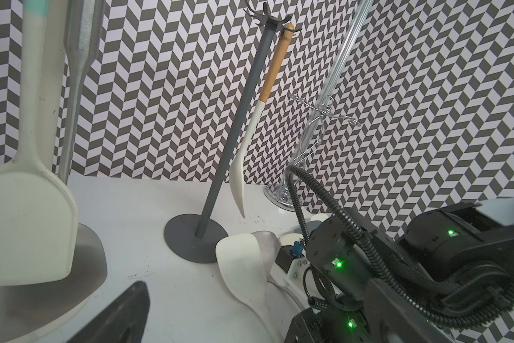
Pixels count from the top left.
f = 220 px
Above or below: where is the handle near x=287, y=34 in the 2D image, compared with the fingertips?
The handle near x=287, y=34 appears above the fingertips in the 2D image.
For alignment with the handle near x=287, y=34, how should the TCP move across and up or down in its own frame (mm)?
The in-plane displacement from the gripper axis to the handle near x=287, y=34 amounts to 69 mm to the right and 94 mm up.
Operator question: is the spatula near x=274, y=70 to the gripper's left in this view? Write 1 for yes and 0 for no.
0
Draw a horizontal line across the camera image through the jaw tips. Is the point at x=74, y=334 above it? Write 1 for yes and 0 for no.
0.
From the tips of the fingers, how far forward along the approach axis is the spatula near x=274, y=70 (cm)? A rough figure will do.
It's 36 cm.
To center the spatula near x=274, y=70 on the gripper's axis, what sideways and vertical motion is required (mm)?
In the gripper's own frame, pointing the fingers straight at the spatula near x=274, y=70 calls for a shift of 51 mm to the right and 41 mm up.
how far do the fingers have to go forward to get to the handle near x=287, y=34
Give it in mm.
Close to 352 mm.
